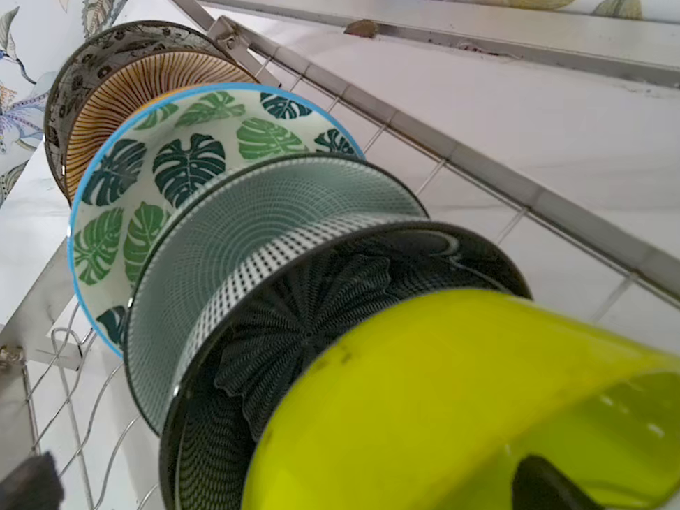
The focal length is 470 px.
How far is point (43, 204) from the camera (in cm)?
56.1
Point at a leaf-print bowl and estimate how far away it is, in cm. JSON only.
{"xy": [130, 184], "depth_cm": 17.7}
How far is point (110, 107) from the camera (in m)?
0.206
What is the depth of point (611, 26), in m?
0.231
